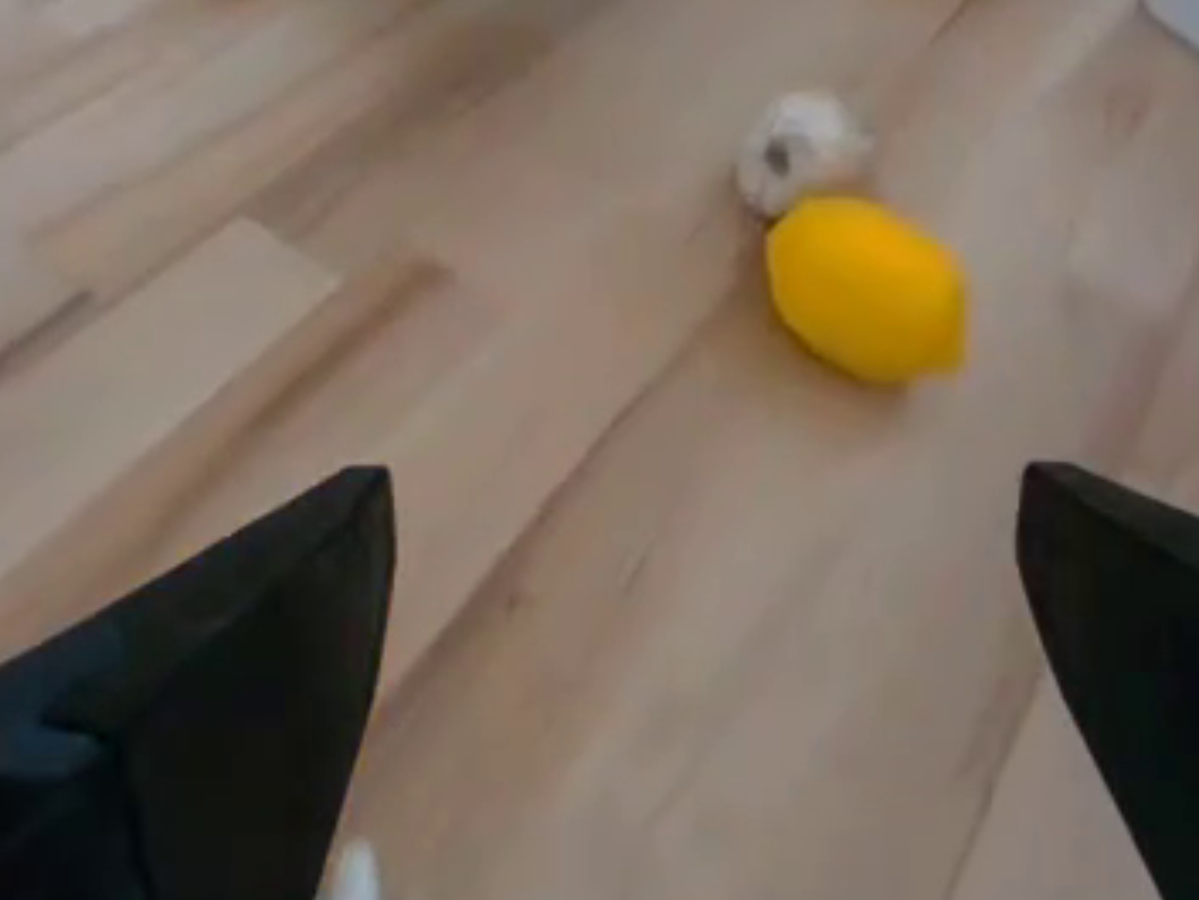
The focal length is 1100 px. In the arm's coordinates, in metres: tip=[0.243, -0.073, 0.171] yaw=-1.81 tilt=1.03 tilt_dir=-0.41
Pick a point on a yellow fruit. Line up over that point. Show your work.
Yellow fruit: pixel (864, 276)
Where the gripper would land: (462, 869)
Gap right in the picture ~ 0.100 m
Gap up in the picture ~ 0.156 m
Picture right, in the arm's axes = (cos(yaw), sin(yaw)) = (cos(-1.81), sin(-1.81)) = (-0.237, -0.972)
Picture up, in the arm's axes = (-sin(yaw), cos(yaw)) = (0.972, -0.237)
Move = gap right * picture right + gap up * picture up = 0.100 * (-0.237, -0.972) + 0.156 * (0.972, -0.237) = (0.128, -0.134) m
New position = tip + move = (0.243, -0.073) + (0.128, -0.134) = (0.371, -0.207) m
Length of the move = sqrt(0.128**2 + (-0.134)**2) = 0.185 m
Lined up already (within 0.02 m)? 0.185 >= 0.02, so no
